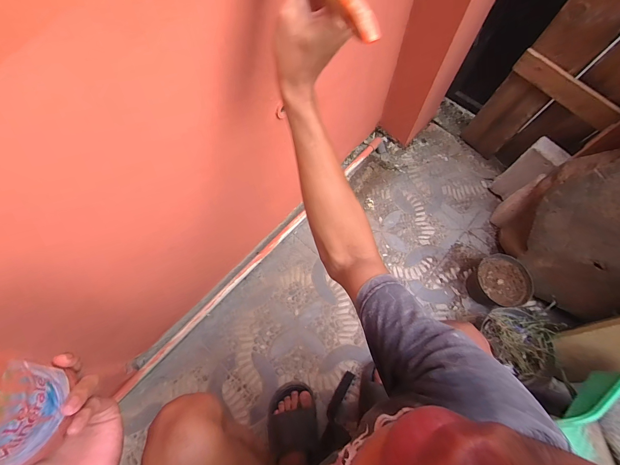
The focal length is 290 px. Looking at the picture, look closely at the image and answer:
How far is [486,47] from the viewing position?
85.9cm

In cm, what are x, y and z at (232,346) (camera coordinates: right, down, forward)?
(-20.9, 30.6, 77.2)

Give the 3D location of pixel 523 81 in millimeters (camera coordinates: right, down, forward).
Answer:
(592, -417, 795)

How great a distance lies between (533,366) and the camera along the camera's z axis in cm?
69.5

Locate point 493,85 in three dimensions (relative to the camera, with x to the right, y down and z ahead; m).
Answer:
(0.569, -0.455, 0.891)

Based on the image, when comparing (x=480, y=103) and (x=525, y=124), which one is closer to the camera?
(x=525, y=124)

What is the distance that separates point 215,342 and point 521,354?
0.780 metres

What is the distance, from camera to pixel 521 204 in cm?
81.4

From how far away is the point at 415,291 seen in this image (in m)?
0.856

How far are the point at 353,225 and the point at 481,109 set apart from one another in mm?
879

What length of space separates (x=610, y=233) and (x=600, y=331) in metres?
0.216

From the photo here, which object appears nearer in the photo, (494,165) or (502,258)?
(502,258)

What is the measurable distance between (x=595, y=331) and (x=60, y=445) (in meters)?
0.945

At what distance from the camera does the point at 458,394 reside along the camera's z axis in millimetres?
241

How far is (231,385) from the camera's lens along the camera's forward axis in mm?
743

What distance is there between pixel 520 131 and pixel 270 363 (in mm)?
1017

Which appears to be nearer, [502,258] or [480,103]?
[502,258]

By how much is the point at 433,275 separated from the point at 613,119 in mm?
561

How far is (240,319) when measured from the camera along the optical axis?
0.804 meters

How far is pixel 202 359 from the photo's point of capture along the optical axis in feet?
2.513

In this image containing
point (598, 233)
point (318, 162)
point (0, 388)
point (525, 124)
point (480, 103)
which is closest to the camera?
point (0, 388)

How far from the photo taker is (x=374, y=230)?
930 mm

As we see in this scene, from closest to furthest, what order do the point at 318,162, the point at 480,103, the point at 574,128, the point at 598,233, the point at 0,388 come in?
the point at 0,388, the point at 318,162, the point at 598,233, the point at 574,128, the point at 480,103
